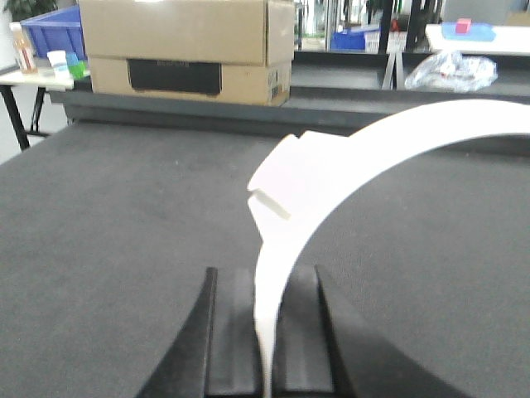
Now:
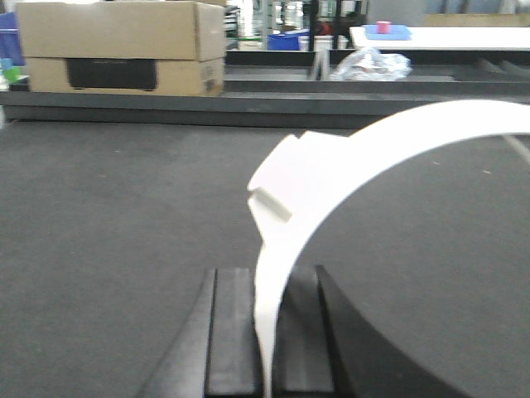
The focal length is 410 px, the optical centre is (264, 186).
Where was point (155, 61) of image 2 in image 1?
[220, 65]
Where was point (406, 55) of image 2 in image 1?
[494, 61]
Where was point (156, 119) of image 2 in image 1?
[217, 127]
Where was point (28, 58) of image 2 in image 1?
[90, 57]
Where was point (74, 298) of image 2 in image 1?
[122, 343]
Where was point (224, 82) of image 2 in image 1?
[290, 88]
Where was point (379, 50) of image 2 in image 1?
[462, 55]
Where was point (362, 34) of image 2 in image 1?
[439, 34]
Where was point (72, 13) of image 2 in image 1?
[137, 12]
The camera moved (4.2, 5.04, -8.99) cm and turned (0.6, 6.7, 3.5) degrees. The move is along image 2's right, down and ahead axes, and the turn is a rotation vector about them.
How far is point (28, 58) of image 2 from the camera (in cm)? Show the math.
Match in image 1: (90, 57)
Lens distortion: small
Corrected for the turn = (90, 57) rotated by (-0.6, -6.7, -3.5) degrees = (23, 67)
Parallax in y = 67 - 58 = 9 px, too small to triangulate
Estimated depth: about 104.2 cm
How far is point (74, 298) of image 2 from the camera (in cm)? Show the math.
Match in image 1: (122, 343)
Lens distortion: small
Corrected for the turn = (122, 343) rotated by (-0.6, -6.7, -3.5) degrees = (76, 366)
Parallax in y = 366 - 298 = 68 px
Pixels from centre = 366 - 186 = 180 px
Depth = (focal length * move down - pixels from centre * move ahead) / parallax = (410 * 5.04 - 180 * (-8.99)) / 68 = (2066.4 - (-1618.2)) / 68 = 3684.6 / 68 = 54.2 cm
